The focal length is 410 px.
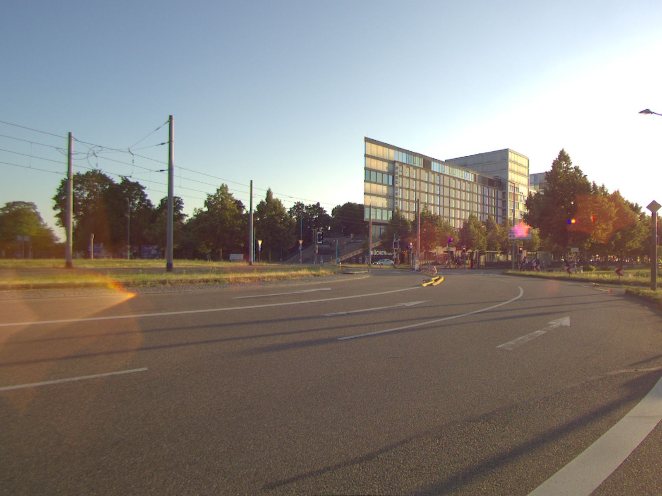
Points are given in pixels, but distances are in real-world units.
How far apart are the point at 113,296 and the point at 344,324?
7493 mm

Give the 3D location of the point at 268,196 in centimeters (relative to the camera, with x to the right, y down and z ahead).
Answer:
(-1060, -842, 7087)

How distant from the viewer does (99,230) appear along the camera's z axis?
3185 inches

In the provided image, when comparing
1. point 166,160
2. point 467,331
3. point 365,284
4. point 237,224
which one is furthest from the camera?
point 237,224

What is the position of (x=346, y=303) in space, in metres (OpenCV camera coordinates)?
(0.45, 1.51, 11.48)

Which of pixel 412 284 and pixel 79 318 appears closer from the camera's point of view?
pixel 79 318

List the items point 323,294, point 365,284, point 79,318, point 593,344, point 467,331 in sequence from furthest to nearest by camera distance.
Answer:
point 365,284, point 323,294, point 79,318, point 467,331, point 593,344

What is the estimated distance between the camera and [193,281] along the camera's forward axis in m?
15.9

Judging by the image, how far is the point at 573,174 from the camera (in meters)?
48.1

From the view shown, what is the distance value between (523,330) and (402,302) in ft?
14.2

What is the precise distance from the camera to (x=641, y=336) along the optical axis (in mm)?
7560

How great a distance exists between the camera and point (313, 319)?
8800mm

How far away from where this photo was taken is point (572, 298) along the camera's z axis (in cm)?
1427

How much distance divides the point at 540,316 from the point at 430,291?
5567 mm

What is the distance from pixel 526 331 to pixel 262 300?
690cm

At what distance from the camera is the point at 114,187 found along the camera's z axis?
81045 mm

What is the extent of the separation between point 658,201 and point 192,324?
19058 millimetres

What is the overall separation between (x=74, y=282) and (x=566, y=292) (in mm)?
18401

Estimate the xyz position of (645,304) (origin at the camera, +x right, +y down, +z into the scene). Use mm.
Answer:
(10770, 1873, 13227)

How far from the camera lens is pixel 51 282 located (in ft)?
44.6

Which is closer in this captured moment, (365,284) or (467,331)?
(467,331)

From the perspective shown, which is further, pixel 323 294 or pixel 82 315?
pixel 323 294

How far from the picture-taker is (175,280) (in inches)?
609
